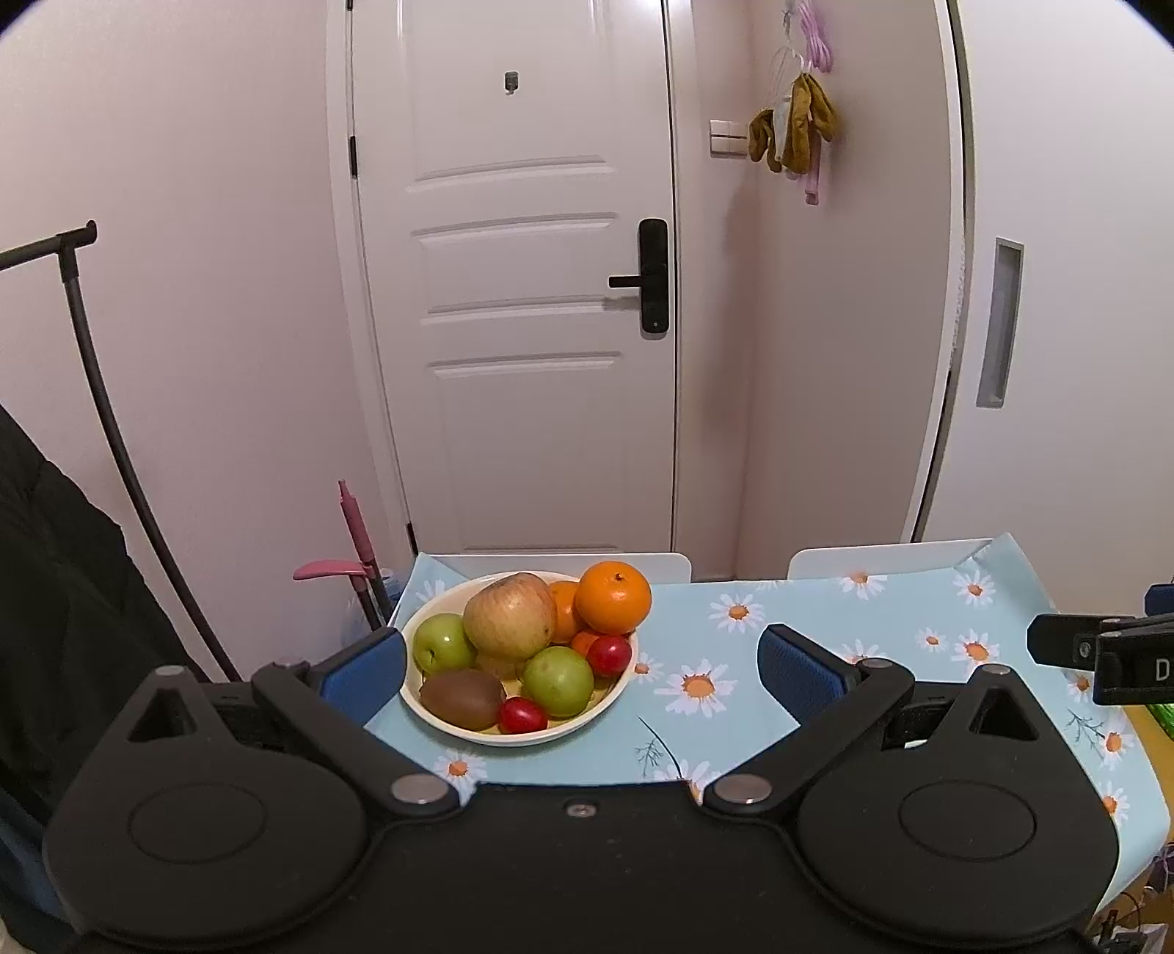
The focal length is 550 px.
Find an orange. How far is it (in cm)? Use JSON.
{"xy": [613, 597], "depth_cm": 41.2}
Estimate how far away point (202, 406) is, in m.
0.725
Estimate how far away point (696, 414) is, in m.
1.339
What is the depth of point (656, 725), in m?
0.389
